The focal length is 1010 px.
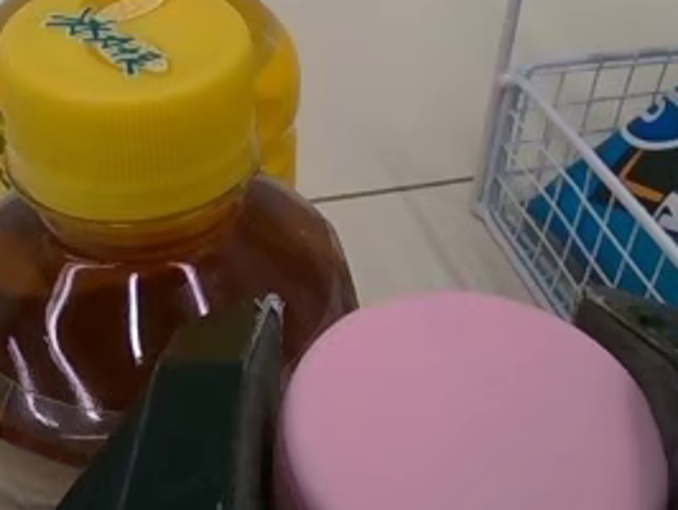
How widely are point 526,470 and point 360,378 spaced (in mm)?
15

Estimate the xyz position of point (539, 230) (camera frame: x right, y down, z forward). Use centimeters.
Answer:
(6.1, -0.7, 30.4)

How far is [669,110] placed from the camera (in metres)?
0.266

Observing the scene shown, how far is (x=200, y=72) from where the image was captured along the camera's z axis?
10.5 centimetres

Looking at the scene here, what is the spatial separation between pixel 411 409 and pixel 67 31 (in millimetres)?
58

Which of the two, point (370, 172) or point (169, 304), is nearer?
point (169, 304)

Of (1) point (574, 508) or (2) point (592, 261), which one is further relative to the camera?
(2) point (592, 261)

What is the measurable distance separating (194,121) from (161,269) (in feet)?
0.069

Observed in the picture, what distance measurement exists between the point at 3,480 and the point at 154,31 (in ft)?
0.191

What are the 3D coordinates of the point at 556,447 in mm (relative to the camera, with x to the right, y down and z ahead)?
(17, 15, 77)

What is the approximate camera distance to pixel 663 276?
9.80 inches

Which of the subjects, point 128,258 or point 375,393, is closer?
point 375,393

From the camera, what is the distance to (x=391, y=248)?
1.056 feet

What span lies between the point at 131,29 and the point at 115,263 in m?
0.027

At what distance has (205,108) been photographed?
0.345 feet

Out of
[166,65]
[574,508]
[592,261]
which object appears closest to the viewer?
[574,508]

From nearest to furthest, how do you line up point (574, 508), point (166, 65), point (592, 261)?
point (574, 508) → point (166, 65) → point (592, 261)

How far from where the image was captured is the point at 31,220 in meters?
0.120

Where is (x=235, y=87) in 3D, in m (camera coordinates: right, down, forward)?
(-0.011, -0.018, 0.108)

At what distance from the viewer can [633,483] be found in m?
0.075

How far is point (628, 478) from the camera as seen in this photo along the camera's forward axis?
0.075 meters

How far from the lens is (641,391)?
83 mm

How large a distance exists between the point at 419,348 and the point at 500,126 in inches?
9.11
